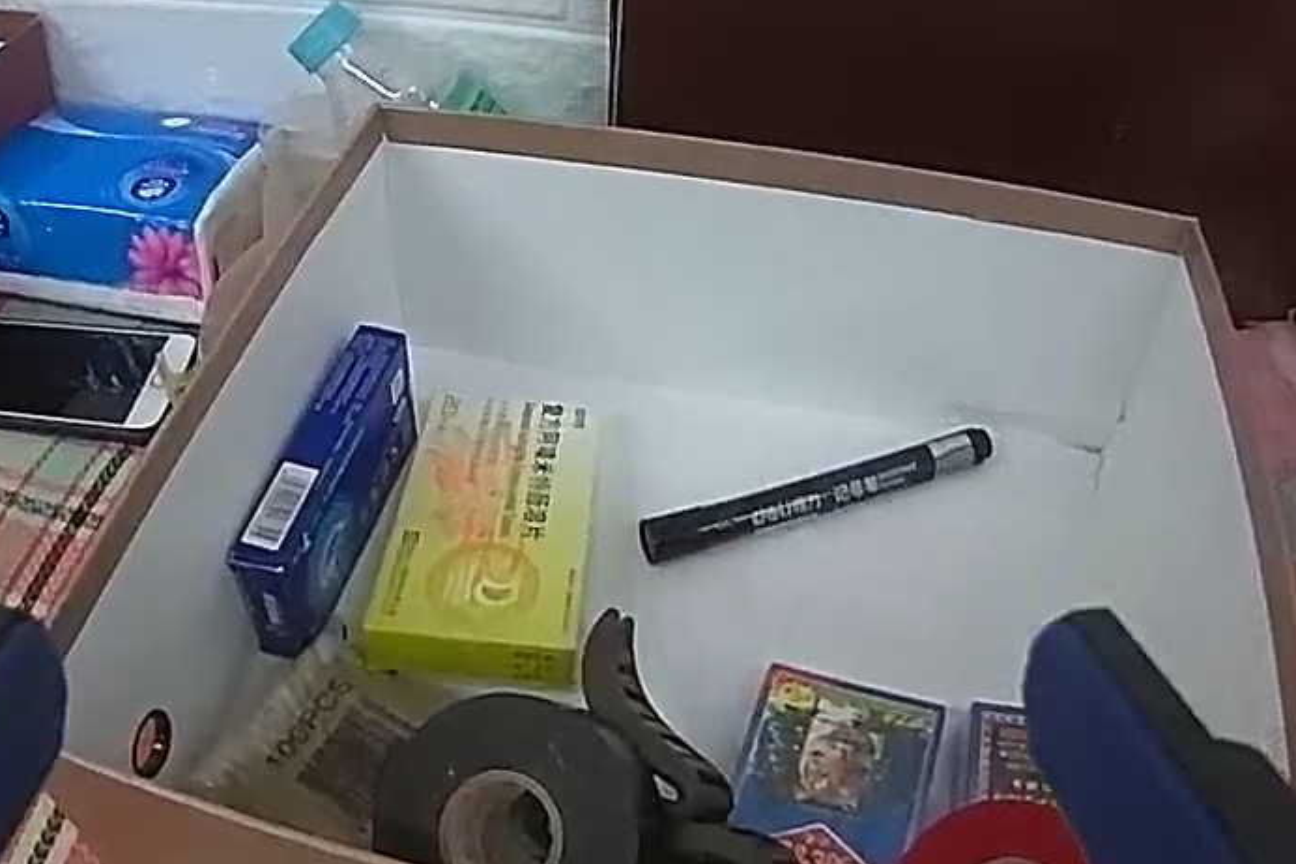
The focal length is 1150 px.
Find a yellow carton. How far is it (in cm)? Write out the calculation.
Location: (489, 539)
Edge pixels: (396, 533), (589, 551)
Size in the image = √((589 − 396)² + (551 − 533)²) = 194 px
True size ≈ 6.3 cm
Distance from the camera = focal length × true size / size in the image = 1150 × 6.3 / 194 = 37.3 cm
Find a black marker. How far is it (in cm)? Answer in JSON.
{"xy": [816, 496], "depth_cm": 40.2}
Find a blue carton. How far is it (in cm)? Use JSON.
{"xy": [330, 492], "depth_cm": 35.5}
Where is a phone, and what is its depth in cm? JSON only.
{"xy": [49, 374], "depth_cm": 46.3}
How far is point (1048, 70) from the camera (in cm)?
41.3
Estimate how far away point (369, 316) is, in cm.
42.1
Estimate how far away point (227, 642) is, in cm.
33.3
